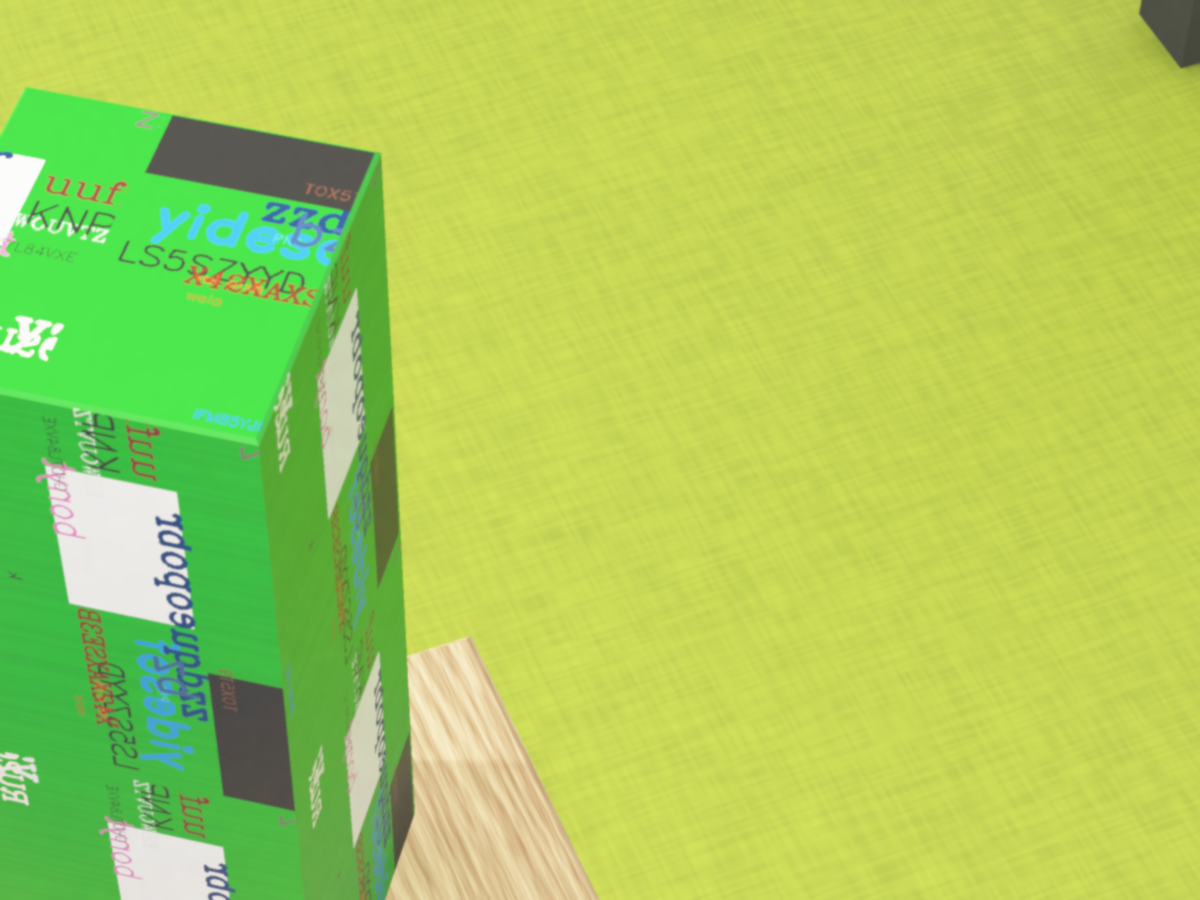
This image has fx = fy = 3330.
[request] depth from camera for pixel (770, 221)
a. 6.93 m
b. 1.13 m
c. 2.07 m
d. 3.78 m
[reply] c. 2.07 m
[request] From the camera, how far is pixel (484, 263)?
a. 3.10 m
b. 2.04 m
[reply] b. 2.04 m
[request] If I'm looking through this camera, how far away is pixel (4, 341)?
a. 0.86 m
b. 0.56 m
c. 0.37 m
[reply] b. 0.56 m
